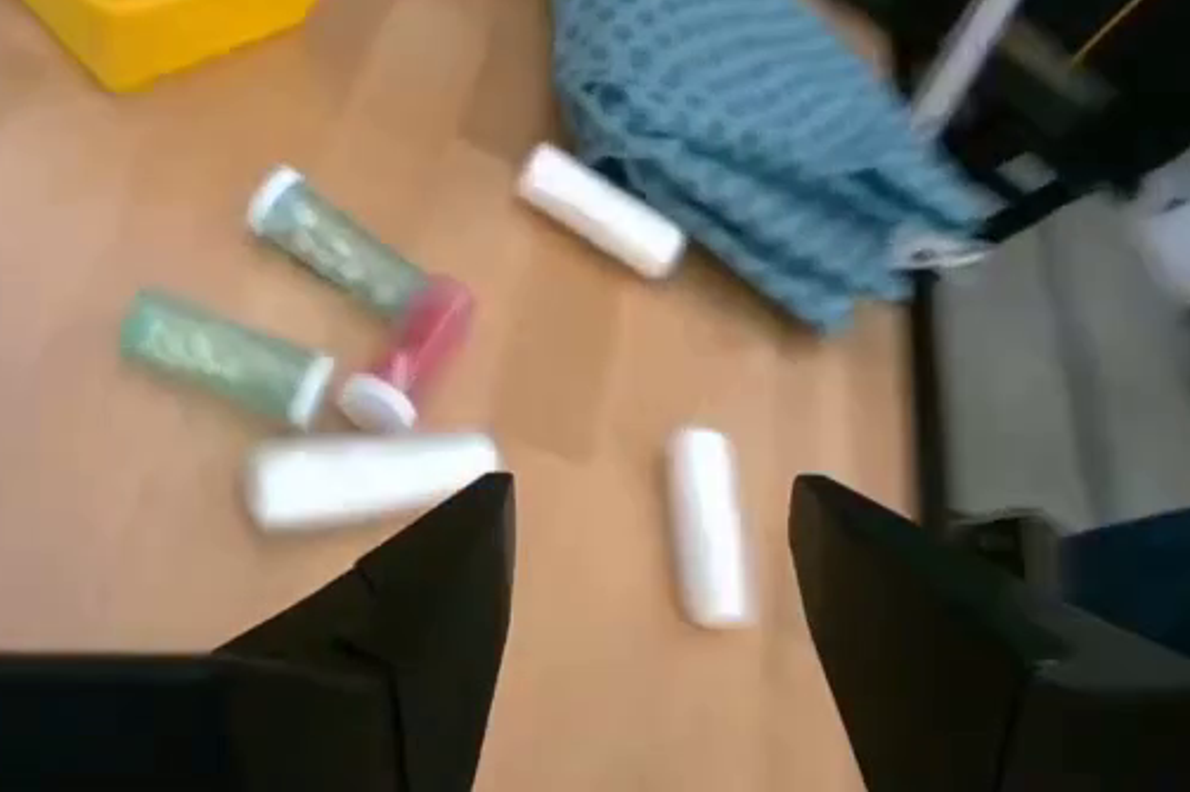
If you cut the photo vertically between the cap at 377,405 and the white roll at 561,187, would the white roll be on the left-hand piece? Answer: no
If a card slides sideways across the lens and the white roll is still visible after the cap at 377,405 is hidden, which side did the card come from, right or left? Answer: left
